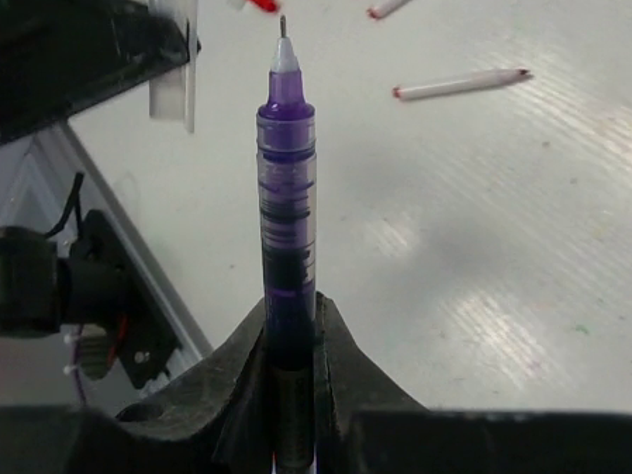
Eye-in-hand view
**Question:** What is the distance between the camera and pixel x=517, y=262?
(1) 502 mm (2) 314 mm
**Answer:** 2

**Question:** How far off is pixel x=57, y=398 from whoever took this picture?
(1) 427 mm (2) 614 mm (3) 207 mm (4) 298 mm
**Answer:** 2

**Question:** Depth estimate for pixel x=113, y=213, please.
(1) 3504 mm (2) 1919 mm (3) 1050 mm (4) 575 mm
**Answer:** 4

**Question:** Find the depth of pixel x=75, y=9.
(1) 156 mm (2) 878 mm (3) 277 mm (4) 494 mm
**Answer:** 1

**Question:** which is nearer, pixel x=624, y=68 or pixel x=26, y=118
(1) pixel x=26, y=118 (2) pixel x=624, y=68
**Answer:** 1

